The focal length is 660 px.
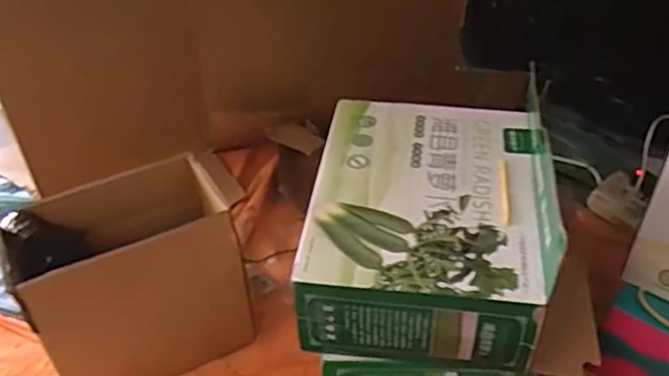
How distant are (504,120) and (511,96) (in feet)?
0.919

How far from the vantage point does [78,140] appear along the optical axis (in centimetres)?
118.6

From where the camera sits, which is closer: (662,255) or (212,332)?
(662,255)

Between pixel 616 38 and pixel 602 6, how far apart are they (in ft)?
0.218

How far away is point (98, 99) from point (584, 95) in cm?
92.6

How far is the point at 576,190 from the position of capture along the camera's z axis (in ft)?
3.840

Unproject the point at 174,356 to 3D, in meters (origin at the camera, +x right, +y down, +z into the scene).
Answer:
(-0.225, 0.237, 0.924)

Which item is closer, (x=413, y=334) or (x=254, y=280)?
(x=413, y=334)

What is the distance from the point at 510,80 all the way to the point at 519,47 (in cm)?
13.8

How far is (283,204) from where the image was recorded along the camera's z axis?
1.180 metres

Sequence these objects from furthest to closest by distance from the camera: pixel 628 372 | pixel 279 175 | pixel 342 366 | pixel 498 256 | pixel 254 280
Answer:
pixel 279 175 → pixel 254 280 → pixel 628 372 → pixel 342 366 → pixel 498 256

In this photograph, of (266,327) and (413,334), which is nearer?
(413,334)

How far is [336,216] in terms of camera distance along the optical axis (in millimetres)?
791

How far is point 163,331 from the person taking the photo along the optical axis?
2.918ft

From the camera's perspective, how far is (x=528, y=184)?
0.812 meters

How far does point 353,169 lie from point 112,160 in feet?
2.012

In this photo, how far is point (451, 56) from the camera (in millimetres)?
1337

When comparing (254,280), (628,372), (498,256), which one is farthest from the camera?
(254,280)

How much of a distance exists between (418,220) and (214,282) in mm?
290

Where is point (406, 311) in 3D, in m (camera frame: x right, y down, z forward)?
(0.079, 0.135, 0.716)

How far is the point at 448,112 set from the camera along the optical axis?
0.949m

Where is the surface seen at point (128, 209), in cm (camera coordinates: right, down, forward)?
(-28.6, 2.9, 91.9)

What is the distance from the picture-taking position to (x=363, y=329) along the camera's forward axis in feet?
2.461
